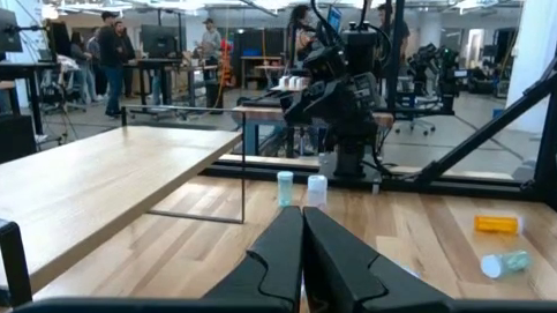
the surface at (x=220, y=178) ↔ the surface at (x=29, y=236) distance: 58.0 centimeters
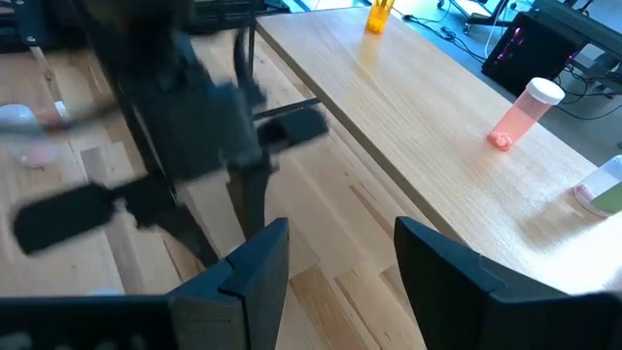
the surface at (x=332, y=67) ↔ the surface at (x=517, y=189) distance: 19.7 centimeters
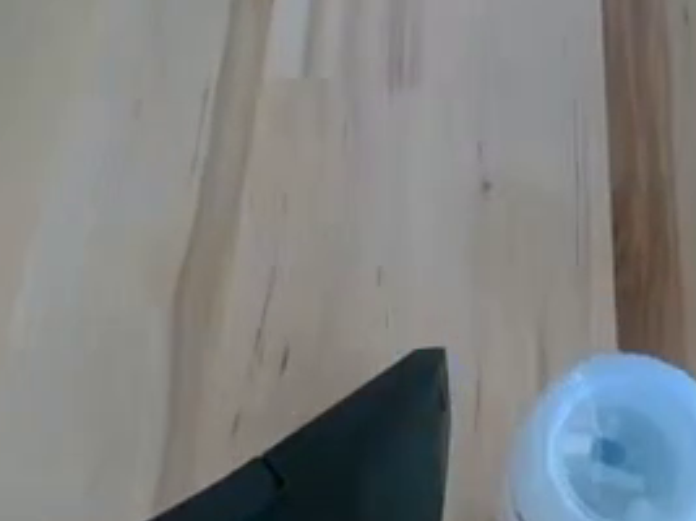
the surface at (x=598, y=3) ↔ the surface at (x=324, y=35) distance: 7.5 centimeters
